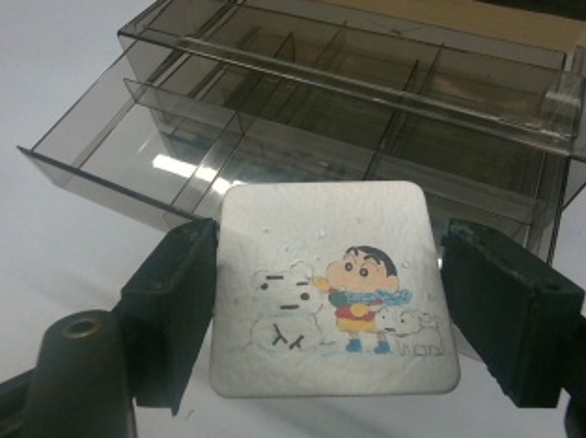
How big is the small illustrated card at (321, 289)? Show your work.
True size ≈ 4.8 cm
Edge pixels: (217, 289), (441, 289)
Size in pixels = 441 - 217 = 224 px
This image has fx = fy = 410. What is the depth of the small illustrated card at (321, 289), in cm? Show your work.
Distance = focal length · true size / size in pixels = 410 · 4.8 / 224 = 8.8 cm
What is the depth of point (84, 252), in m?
0.263
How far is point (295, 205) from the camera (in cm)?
9.6
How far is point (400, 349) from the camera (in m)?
0.081
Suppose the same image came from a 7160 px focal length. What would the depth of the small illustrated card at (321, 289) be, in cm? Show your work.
Distance = focal length · true size / size in pixels = 7160 · 4.8 / 224 = 153.4 cm
